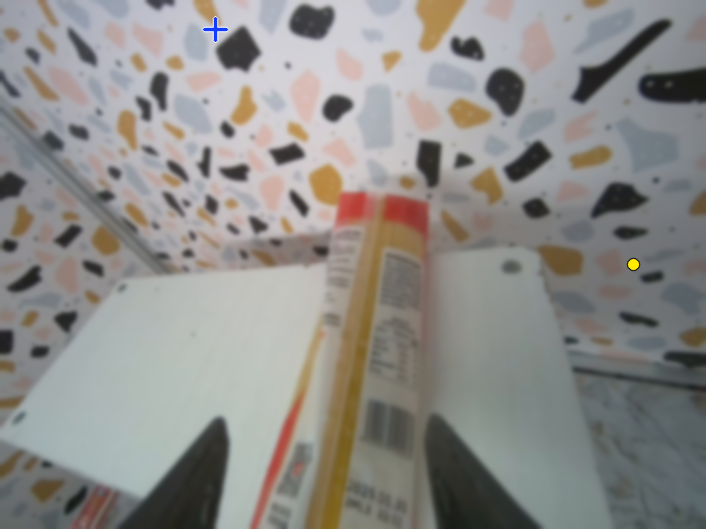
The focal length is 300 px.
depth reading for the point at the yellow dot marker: 0.384 meters.
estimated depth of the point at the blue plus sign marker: 0.321 meters.
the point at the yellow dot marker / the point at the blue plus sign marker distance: 0.550 meters.
